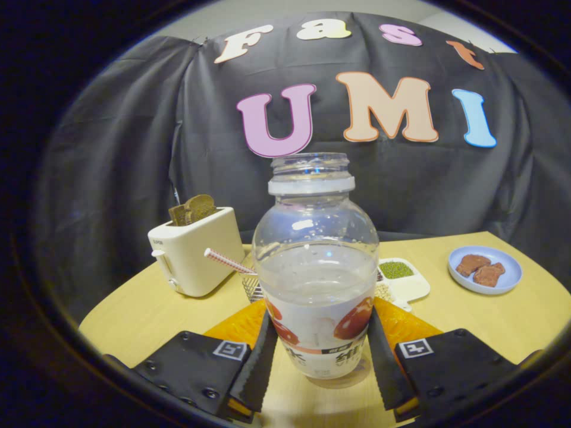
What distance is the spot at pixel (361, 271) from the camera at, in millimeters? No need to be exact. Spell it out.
eighty-one millimetres
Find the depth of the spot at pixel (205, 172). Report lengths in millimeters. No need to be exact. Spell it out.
seven hundred eighty-one millimetres
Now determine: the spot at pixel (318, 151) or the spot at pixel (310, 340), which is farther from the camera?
the spot at pixel (318, 151)
